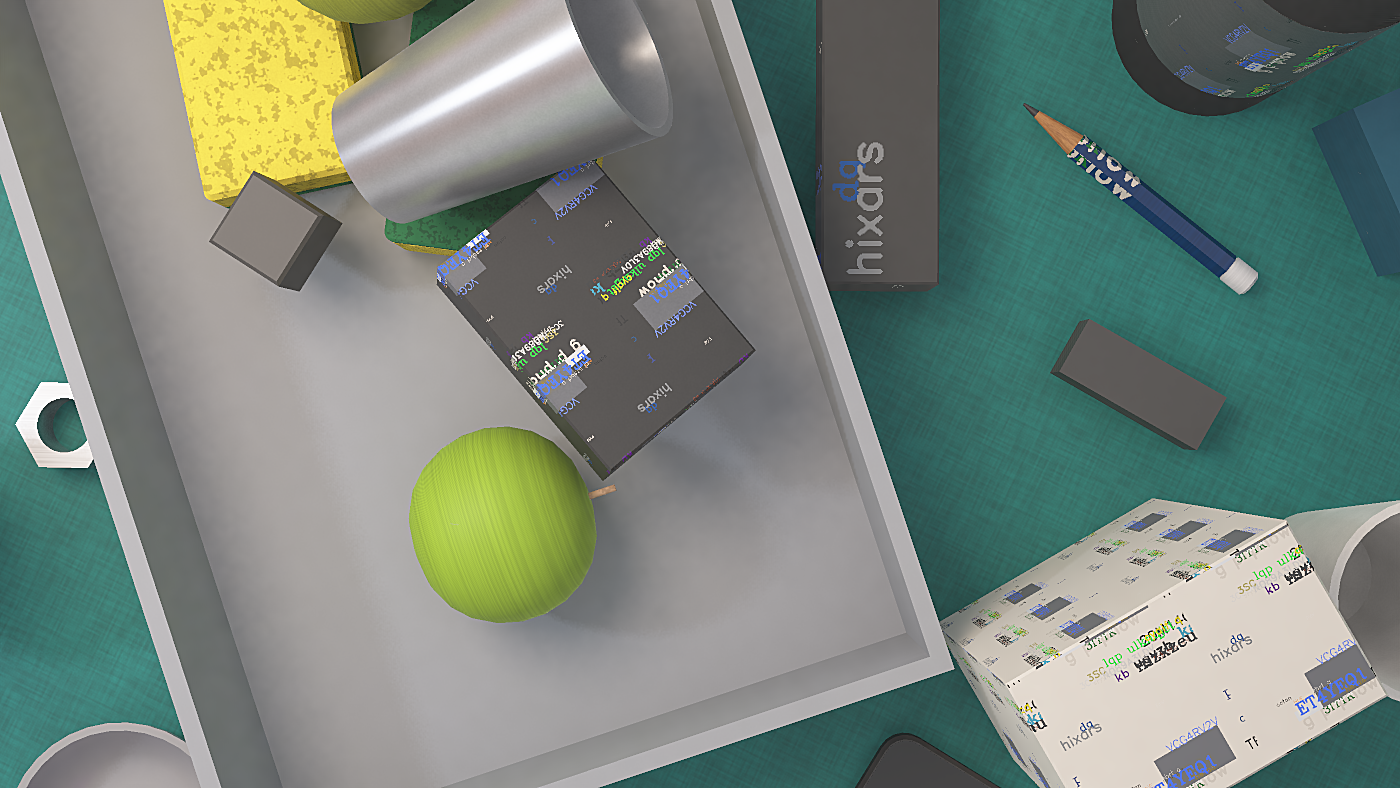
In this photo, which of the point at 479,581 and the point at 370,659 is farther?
the point at 370,659

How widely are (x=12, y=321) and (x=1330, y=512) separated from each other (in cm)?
50.1

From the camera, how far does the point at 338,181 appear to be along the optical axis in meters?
0.689

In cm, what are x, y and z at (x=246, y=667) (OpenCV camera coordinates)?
(-17.5, 10.5, 69.8)

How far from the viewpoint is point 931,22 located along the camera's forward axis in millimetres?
668

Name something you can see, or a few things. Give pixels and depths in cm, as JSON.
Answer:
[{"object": "block", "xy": [275, 232], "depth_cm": 64.2}, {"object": "box", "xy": [593, 315], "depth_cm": 62.6}]

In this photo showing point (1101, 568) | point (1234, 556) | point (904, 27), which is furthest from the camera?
point (904, 27)

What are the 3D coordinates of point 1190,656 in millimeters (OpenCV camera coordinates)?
(146, 78, 540)

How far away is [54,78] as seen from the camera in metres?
0.702

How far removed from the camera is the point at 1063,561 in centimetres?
67.8

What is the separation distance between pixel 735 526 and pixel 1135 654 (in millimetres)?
199

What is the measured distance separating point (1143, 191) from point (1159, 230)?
0.019 metres

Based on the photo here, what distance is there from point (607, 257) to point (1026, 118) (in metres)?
0.186

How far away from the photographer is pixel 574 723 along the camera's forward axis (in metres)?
0.698

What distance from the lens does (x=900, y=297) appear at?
27.71 inches

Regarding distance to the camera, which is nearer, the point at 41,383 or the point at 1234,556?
the point at 1234,556

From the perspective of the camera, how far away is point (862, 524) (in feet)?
2.294

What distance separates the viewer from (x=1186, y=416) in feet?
2.247
